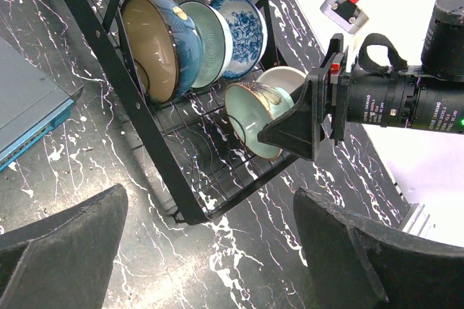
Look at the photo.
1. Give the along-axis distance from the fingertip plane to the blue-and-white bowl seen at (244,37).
Approx. 33.8 cm.
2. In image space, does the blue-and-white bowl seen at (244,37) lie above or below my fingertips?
The blue-and-white bowl seen at (244,37) appears above the fingertips in the shot.
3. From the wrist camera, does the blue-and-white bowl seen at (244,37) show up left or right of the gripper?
Going by the photo, right.
